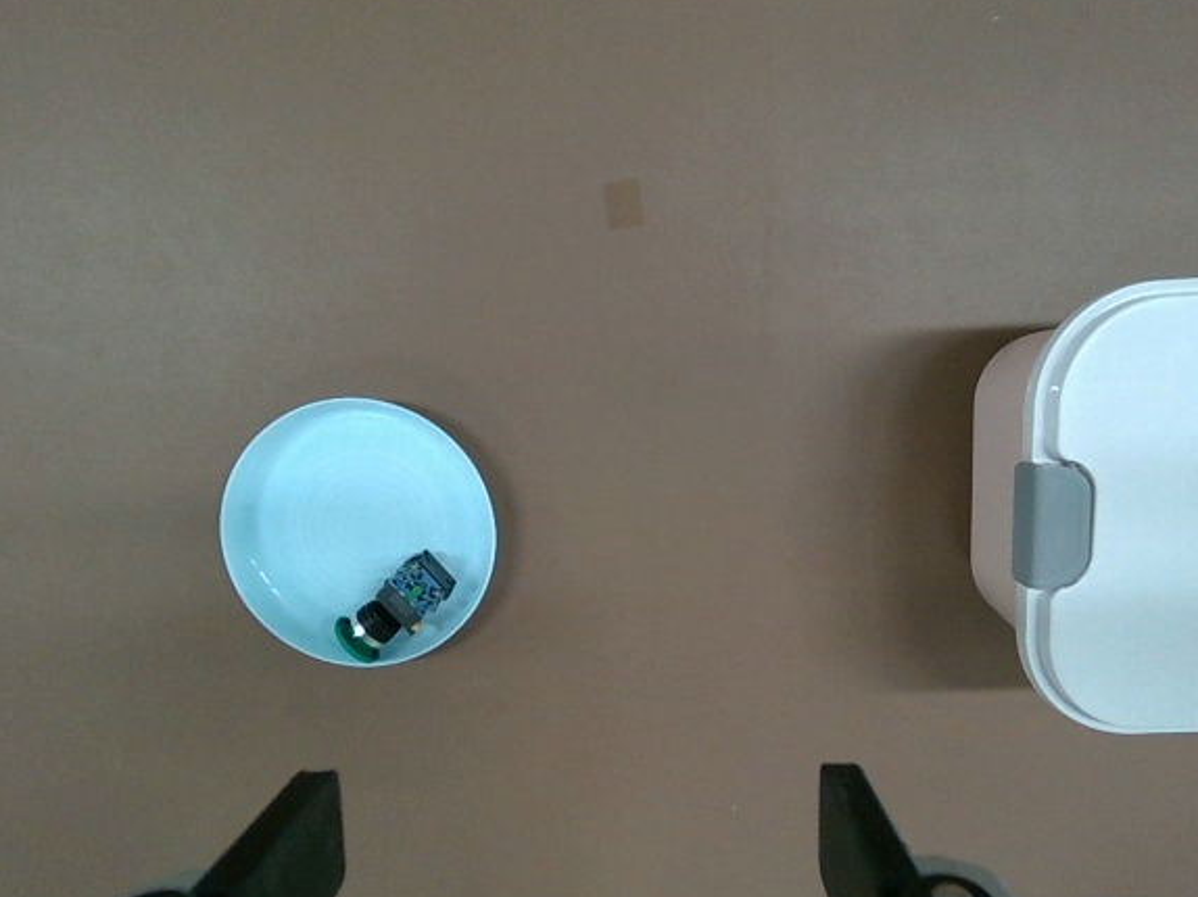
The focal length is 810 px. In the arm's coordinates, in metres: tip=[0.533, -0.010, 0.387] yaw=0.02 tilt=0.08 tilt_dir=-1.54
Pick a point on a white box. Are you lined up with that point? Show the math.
White box: at (1173, 532)
Going straight down, the gripper lands at: (621, 472)
Gap right in the picture ≈ 0.275 m
Gap up in the picture ≈ -0.010 m
Picture right, in the arm's axes = (cos(yaw), sin(yaw)) = (cos(0.02), sin(0.02)) = (1.000, 0.020)
Picture up, in the arm's axes = (-sin(yaw), cos(yaw)) = (-0.020, 1.000)
Move = gap right × picture right + gap up × picture up = 0.275 × (1.000, 0.020) + (-0.010) × (-0.020, 1.000) = (0.275, -0.004) m
Target = tip + move = (0.533, -0.010) + (0.275, -0.004) = (0.808, -0.014) m
Length of the move = √(0.275² + (-0.004)²) = 0.275 m
Lined up (within 0.02 m)? 0.275 ≥ 0.02, so no
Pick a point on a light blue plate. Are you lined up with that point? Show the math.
Light blue plate: at (326, 512)
Going straight down, the gripper lands at: (621, 472)
Gap right in the picture ≈ -0.203 m
Gap up in the picture ≈ -0.022 m
Picture right, in the arm's axes = (cos(yaw), sin(yaw)) = (cos(0.02), sin(0.02)) = (1.000, 0.020)
Picture up, in the arm's axes = (-sin(yaw), cos(yaw)) = (-0.020, 1.000)
Move = gap right × picture right + gap up × picture up = -0.203 × (1.000, 0.020) + (-0.022) × (-0.020, 1.000) = (-0.203, -0.026) m
Target = tip + move = (0.533, -0.010) + (-0.203, -0.026) = (0.330, -0.036) m
Length of the move = √((-0.203)² + (-0.026)²) = 0.205 m
Lined up (within 0.02 m)? 0.205 ≥ 0.02, so no
